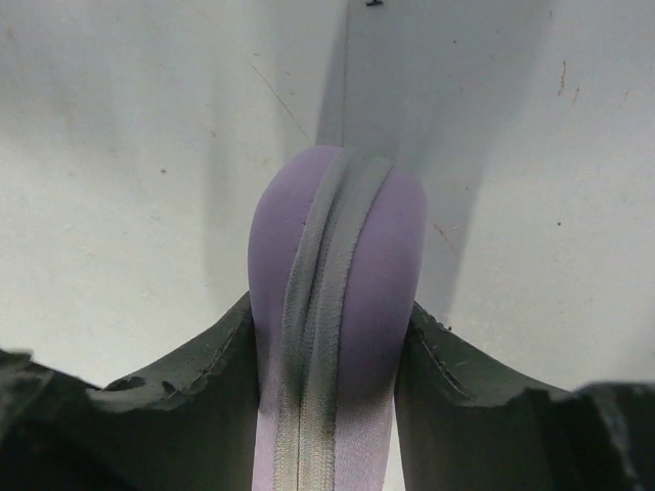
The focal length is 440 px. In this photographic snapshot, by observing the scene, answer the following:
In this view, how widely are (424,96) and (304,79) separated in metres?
0.042

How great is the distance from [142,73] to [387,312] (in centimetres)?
13.7

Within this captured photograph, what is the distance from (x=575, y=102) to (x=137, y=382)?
0.442 feet

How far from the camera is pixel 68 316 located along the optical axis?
0.897ft

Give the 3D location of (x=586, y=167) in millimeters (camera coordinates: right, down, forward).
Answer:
(80, -24, 135)

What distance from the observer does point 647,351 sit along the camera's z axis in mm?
156

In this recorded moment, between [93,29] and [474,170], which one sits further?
[93,29]

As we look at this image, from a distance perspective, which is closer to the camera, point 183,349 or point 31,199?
point 183,349

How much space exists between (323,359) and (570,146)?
3.88 inches

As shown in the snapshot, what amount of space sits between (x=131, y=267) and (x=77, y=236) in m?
0.035

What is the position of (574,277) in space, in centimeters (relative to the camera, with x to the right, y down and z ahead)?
(8.6, 1.1, 15.3)

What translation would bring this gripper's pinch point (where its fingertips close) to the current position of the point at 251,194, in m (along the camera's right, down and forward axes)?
(-0.031, -0.039, 0.033)

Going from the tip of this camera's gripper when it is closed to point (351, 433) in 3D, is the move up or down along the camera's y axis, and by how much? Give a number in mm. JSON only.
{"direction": "down", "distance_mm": 31}

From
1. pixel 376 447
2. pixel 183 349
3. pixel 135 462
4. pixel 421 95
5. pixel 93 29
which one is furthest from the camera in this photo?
pixel 93 29

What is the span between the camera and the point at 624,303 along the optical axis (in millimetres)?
151

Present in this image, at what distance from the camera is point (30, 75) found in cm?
19.2

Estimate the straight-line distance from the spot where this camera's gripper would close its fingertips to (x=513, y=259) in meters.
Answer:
0.069

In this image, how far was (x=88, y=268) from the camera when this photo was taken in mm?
243

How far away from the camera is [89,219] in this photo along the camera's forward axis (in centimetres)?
22.4

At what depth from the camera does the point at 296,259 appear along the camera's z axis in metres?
0.112

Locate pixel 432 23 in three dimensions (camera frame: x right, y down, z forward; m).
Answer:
(0.031, -0.067, 0.131)

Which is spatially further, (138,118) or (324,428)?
(138,118)

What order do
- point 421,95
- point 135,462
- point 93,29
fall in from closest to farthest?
point 135,462 < point 421,95 < point 93,29

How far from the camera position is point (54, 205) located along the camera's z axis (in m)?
0.227

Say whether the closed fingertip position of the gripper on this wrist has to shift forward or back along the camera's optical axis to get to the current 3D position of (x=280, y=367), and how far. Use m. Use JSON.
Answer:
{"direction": "back", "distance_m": 0.038}

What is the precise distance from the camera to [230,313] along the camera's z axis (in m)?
0.116

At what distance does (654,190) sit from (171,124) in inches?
6.80
